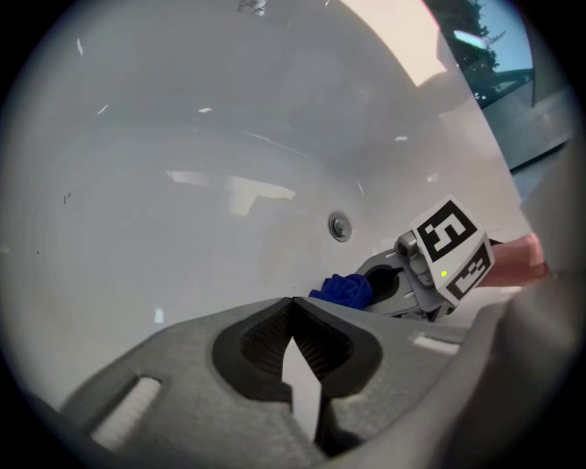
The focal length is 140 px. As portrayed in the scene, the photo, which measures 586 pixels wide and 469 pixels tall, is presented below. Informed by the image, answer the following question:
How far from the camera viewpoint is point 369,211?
0.329 m

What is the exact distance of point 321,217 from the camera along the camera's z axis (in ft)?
0.932

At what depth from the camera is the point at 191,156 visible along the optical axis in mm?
180

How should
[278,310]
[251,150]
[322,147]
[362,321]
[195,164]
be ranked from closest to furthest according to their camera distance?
[362,321] < [278,310] < [195,164] < [251,150] < [322,147]

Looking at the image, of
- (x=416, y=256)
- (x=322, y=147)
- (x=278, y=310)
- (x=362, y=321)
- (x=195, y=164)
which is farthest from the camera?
(x=322, y=147)

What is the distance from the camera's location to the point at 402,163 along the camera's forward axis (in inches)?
10.27

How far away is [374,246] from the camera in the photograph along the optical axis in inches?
12.43

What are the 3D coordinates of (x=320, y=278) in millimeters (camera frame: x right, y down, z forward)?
(48, 85, 245)

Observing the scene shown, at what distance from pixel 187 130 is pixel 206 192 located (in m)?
0.139

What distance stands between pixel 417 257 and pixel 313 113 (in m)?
0.299

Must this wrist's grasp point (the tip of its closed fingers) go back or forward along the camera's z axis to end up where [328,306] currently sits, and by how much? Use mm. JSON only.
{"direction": "back", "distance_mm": 21}

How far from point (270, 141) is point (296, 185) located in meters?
0.108

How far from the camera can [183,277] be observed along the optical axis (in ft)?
0.477

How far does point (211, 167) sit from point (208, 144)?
2.04 inches

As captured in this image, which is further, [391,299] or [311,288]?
[311,288]

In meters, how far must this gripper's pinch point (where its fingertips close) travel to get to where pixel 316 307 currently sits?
0.023

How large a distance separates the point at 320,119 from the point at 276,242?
0.259 meters

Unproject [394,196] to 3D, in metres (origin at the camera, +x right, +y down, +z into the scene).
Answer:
(0.244, -0.088, 0.293)

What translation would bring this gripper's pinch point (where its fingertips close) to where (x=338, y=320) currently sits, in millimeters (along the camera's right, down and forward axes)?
(16, -3, -41)

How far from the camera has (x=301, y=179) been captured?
280 millimetres

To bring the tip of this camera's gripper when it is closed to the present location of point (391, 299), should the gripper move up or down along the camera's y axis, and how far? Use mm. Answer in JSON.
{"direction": "down", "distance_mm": 25}

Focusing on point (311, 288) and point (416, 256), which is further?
point (311, 288)

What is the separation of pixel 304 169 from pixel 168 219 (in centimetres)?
26.8

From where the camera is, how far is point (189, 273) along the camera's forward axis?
0.150m

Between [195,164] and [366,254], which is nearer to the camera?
[195,164]

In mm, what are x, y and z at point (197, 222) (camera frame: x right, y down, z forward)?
(-137, -14, 170)

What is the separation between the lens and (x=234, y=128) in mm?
218
